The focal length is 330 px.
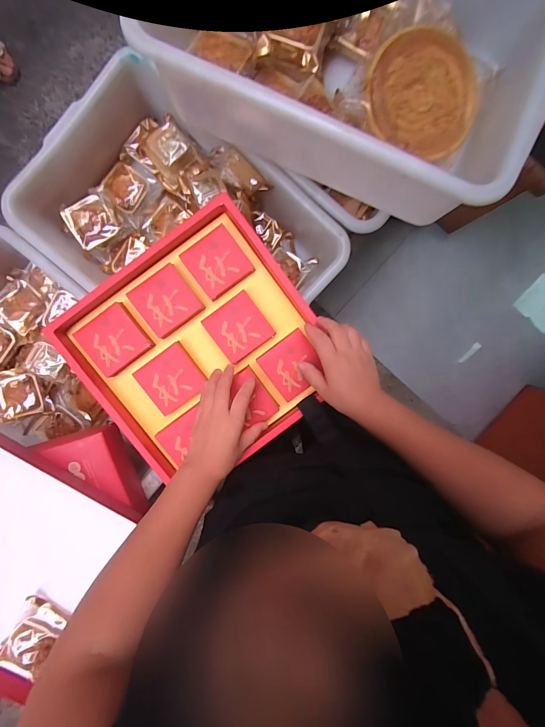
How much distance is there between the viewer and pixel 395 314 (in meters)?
1.255

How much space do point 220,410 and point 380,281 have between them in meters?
0.996

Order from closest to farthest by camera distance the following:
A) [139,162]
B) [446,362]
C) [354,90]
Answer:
[354,90] → [139,162] → [446,362]

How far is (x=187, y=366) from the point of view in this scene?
0.521 m

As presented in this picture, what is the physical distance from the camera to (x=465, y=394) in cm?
122.1

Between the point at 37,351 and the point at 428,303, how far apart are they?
119.6 centimetres

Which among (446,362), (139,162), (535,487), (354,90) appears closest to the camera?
(535,487)

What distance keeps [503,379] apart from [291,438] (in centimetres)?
107.7

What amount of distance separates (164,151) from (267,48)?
242 millimetres

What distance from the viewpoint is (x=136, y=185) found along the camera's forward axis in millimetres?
645

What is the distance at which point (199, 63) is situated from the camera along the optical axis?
1.239ft

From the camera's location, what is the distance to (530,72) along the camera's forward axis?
423mm

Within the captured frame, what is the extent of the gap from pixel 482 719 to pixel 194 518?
306 mm

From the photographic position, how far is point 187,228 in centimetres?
50.9

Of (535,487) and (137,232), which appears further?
(137,232)

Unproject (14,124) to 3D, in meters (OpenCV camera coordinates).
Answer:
(-0.994, -0.921, 1.261)

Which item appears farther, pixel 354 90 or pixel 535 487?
pixel 354 90

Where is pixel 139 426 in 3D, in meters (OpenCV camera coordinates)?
(-0.218, 0.103, 0.538)

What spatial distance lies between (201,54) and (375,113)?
263 mm

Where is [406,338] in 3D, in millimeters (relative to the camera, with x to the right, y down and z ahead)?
(514, -98, 1259)

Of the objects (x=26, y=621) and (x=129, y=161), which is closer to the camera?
(x=26, y=621)

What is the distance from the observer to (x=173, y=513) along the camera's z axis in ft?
1.256

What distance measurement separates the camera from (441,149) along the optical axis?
0.517 m
